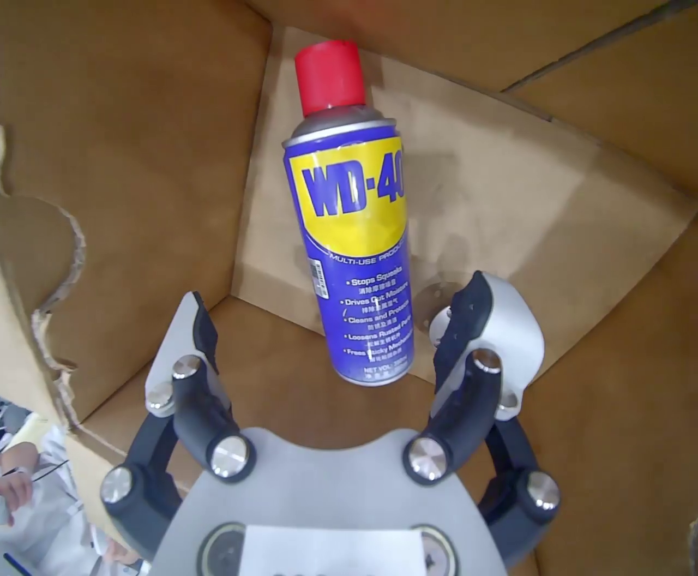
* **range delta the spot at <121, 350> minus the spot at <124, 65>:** 6 centimetres
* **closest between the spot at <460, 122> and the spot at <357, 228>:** The spot at <357, 228>
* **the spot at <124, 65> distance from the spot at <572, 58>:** 15 centimetres
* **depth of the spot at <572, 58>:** 7 centimetres
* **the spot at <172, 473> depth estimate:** 13 centimetres
